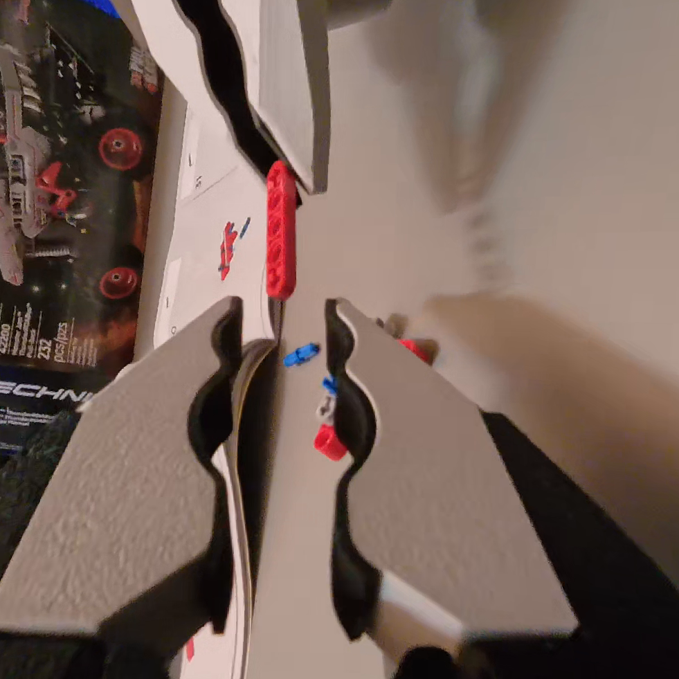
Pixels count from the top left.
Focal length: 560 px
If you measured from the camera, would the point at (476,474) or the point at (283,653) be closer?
the point at (476,474)
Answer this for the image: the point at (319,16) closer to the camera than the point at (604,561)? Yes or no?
no
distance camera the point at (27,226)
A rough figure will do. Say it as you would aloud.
thirty-four centimetres
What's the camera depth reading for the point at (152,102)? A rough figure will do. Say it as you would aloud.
forty-one centimetres
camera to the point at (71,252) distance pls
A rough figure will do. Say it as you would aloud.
thirty-five centimetres
